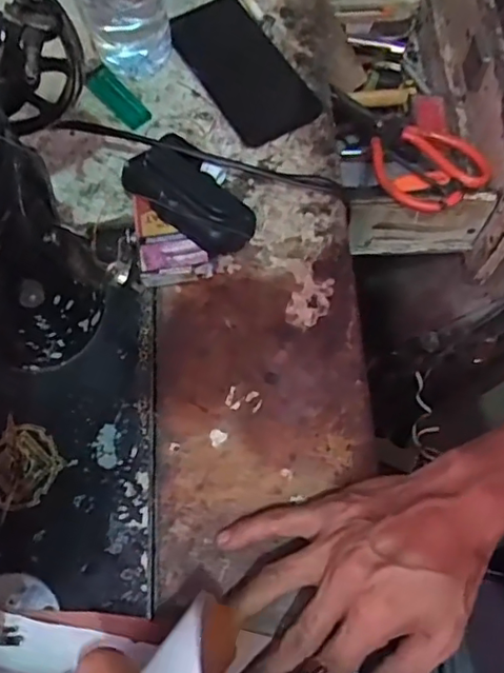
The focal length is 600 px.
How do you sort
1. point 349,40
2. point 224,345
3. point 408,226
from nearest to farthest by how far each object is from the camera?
1. point 224,345
2. point 408,226
3. point 349,40

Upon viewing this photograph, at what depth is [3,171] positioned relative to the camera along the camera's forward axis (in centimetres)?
32.0

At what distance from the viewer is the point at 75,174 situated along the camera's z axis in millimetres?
499

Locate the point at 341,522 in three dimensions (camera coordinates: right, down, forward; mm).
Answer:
(54, 112, 353)

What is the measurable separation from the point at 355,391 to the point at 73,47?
0.281m

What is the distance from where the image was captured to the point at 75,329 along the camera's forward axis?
427 millimetres

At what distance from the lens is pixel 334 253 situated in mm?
463

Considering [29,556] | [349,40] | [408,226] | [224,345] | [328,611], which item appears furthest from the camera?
[349,40]

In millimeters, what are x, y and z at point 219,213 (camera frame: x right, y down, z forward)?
(-24, -90, 444)

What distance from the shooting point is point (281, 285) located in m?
0.452

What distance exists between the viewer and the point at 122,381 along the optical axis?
43.1cm

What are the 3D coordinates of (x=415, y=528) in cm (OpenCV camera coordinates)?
(9.4, 11.0, 33.7)

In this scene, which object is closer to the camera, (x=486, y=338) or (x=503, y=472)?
(x=503, y=472)

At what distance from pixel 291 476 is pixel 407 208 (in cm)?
29.0

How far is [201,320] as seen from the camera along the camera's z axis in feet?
1.470

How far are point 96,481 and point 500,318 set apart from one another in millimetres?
425

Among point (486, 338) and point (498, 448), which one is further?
point (486, 338)

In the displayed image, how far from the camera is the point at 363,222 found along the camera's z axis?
584mm

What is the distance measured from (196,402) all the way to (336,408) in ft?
0.323

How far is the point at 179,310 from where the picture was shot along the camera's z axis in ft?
1.483

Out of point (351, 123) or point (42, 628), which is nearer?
point (42, 628)

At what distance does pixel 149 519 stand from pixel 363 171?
0.417m

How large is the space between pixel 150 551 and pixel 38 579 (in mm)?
73
